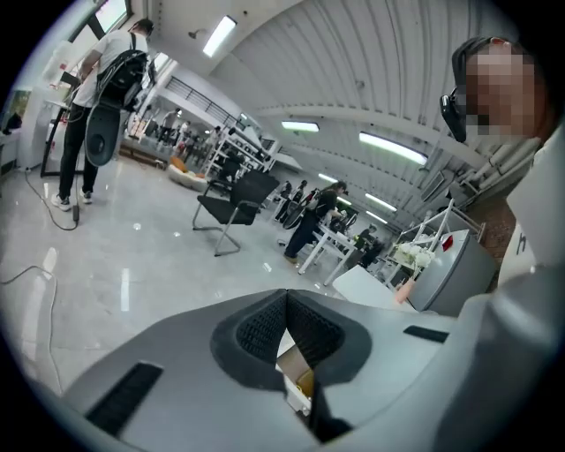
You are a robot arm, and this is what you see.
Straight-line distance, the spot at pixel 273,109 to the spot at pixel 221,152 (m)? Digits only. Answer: 1.945
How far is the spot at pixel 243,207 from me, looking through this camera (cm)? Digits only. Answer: 153.4
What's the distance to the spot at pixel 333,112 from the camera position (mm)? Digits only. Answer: 2099
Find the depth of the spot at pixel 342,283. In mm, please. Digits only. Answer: 369
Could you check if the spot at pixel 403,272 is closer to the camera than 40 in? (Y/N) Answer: N
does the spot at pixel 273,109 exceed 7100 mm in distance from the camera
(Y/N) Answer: N
